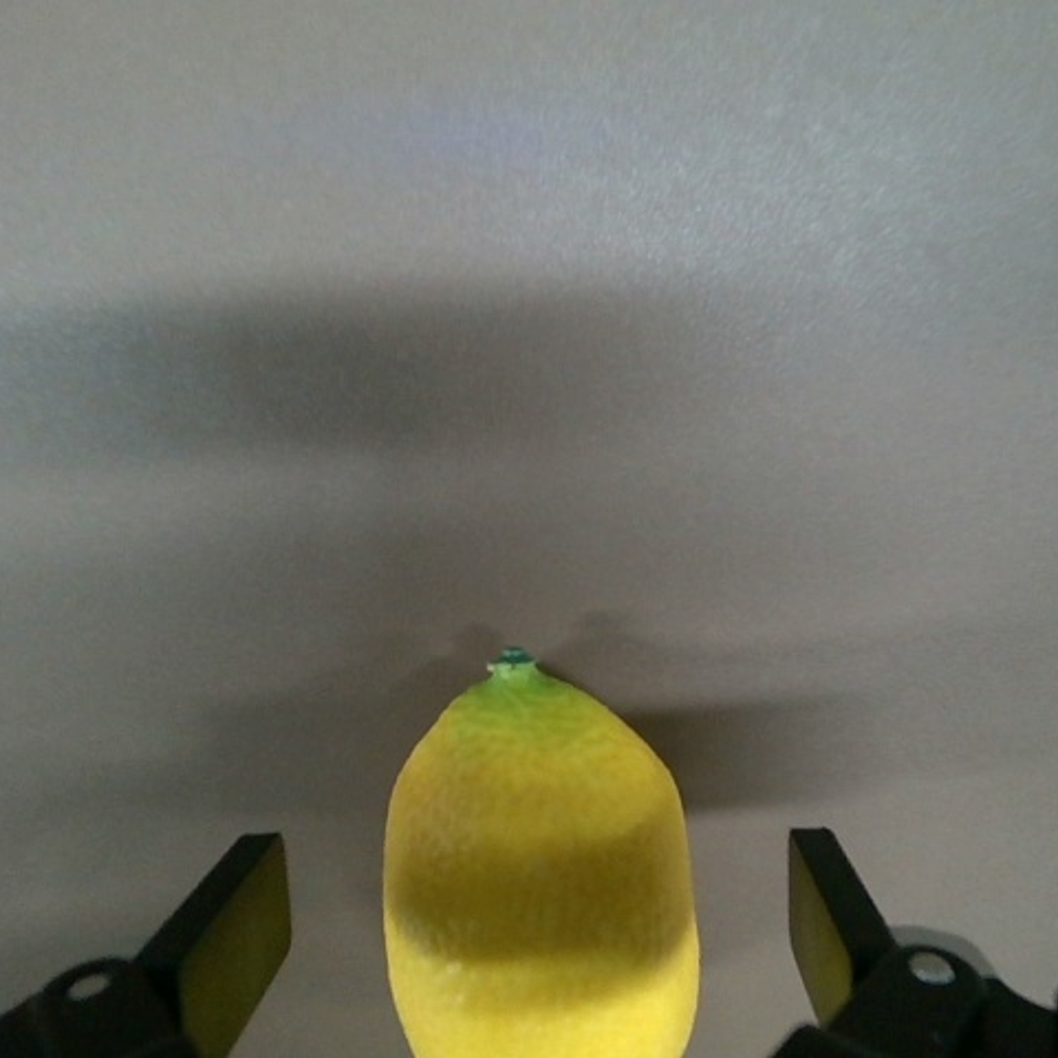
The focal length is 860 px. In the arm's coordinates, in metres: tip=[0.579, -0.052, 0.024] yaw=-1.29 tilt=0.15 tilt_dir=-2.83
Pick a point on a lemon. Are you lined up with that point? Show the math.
Lemon: pixel (543, 867)
Spot straight below the gripper: (539, 843)
Gap right in the picture ≈ 0.002 m
Gap up in the picture ≈ 0.010 m (measured in the arm's xy plane; from this camera angle, the point appears below the landing spot)
Picture right, in the arm's axes = (cos(yaw), sin(yaw)) = (cos(-1.29), sin(-1.29)) = (0.277, -0.961)
Picture up, in the arm's axes = (-sin(yaw), cos(yaw)) = (0.961, 0.277)
Move = gap right × picture right + gap up × picture up = 0.002 × (0.277, -0.961) + 0.010 × (0.961, 0.277) = (0.010, 0.001) m
New position = tip + move = (0.579, -0.052) + (0.010, 0.001) = (0.589, -0.051) m
Length of the move = √(0.010² + 0.001²) = 0.010 m
Lined up (within 0.02 m)? 0.010 < 0.02, so yes
